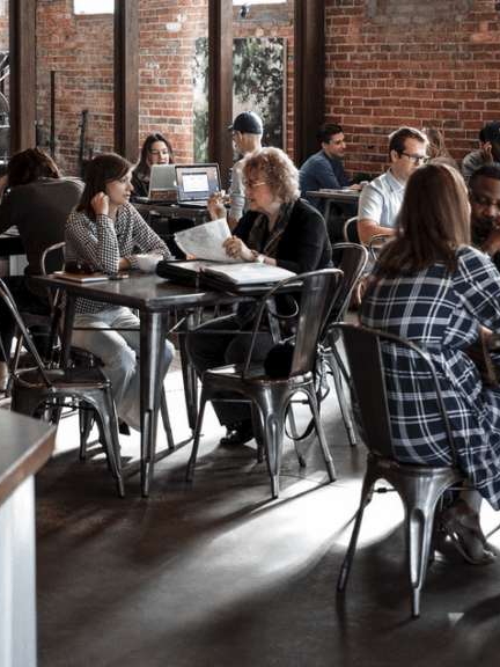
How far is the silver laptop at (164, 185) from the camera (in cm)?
868.0
